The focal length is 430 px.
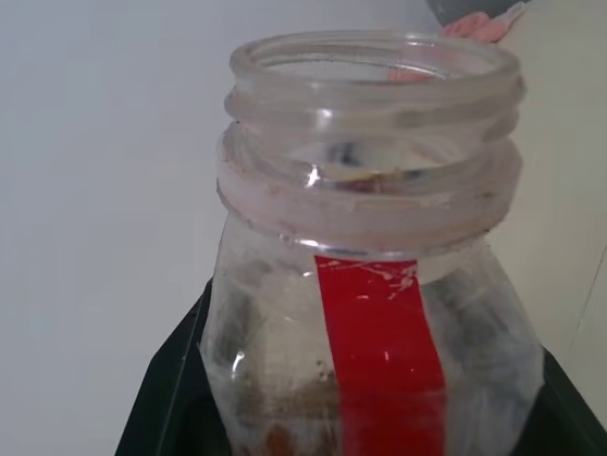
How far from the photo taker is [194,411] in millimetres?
59

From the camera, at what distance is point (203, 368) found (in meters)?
0.07

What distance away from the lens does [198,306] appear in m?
0.08

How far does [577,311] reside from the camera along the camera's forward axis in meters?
0.27

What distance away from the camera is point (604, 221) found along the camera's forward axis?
0.30 meters

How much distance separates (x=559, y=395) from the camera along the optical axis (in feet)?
0.23

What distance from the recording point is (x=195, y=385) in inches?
2.46

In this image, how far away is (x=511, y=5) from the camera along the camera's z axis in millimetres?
680
